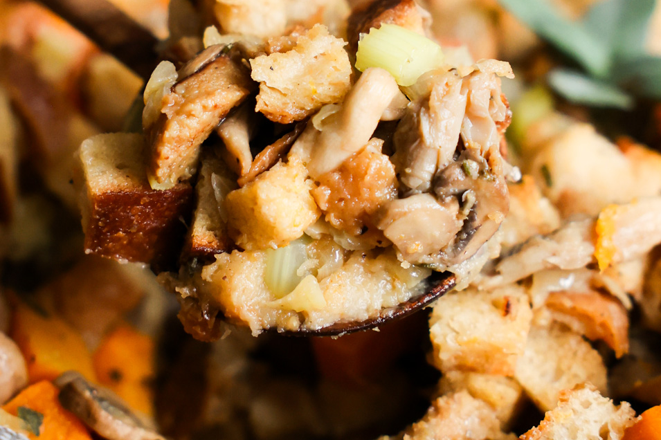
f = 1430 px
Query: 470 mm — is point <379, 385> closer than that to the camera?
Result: Yes.
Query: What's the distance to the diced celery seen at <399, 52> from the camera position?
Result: The camera is 270 mm from the diced celery seen at <399, 52>.
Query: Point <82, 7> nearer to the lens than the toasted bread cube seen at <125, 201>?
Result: No.
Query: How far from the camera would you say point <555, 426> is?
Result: About 274 mm.
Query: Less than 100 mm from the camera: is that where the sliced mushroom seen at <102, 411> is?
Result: No.
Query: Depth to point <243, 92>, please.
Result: 270 mm.
